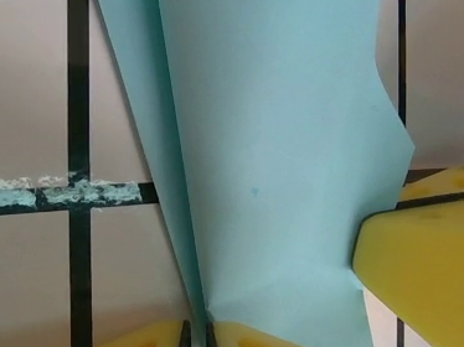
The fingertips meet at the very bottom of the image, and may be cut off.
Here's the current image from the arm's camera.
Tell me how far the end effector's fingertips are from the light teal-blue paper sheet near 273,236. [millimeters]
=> 25 millimeters
